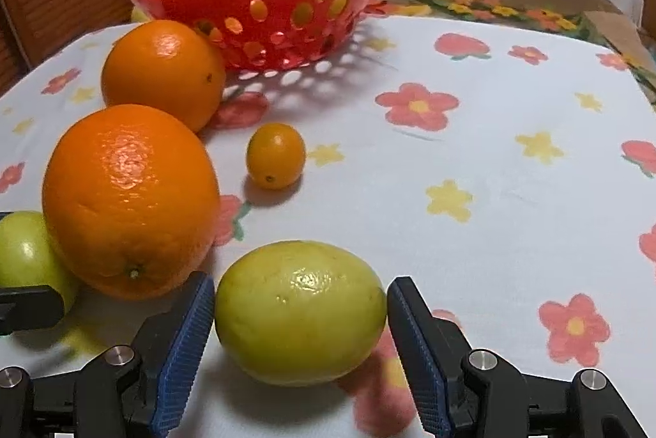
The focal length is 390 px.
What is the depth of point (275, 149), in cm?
19.1
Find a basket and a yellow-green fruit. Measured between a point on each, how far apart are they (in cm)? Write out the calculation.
Basket: at (298, 10), depth ≈ 23.2 cm
Yellow-green fruit: at (300, 310), depth ≈ 10.2 cm
Gap in the image plane ≈ 14.1 cm
Depth gap = 23.2 − 10.2 = 13.0 cm
Straight-line distance = √(gap in the image plane² + depth gap²) = √(14.1² + 13.0²) = 19.2 cm
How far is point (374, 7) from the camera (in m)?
1.10
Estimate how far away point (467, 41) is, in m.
0.30
